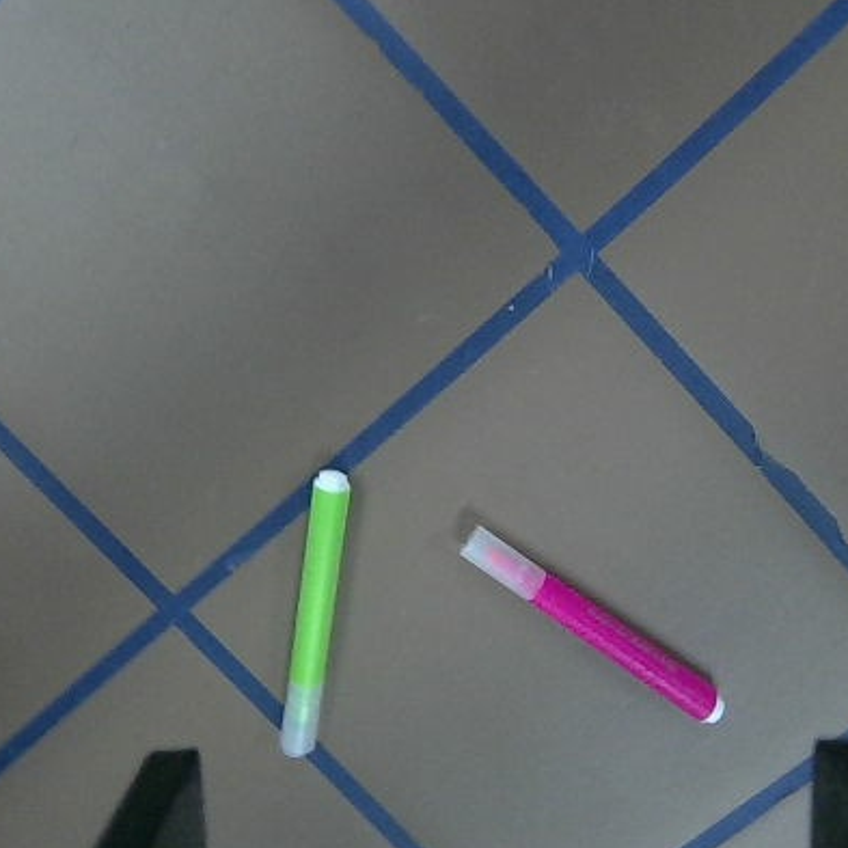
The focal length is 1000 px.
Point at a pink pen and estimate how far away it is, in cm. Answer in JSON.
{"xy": [631, 650], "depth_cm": 42.0}
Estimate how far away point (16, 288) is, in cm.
42.7
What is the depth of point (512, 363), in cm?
41.0
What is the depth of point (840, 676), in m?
0.42
